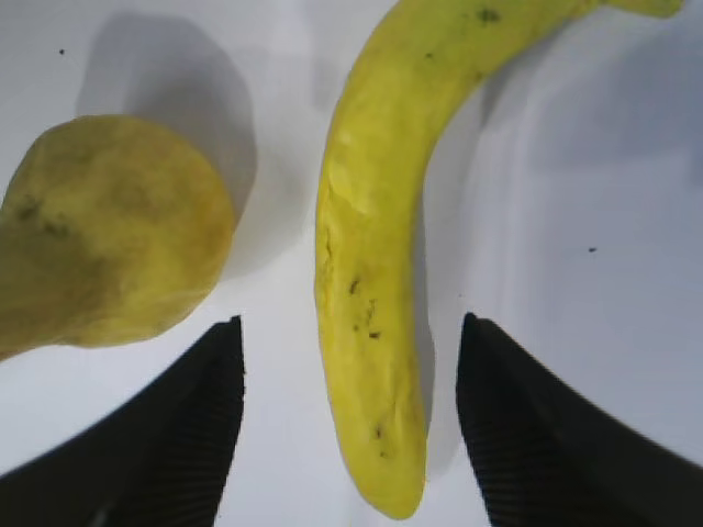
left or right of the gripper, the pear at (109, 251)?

left

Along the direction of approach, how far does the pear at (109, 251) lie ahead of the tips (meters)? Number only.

0.030

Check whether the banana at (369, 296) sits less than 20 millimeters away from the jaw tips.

No

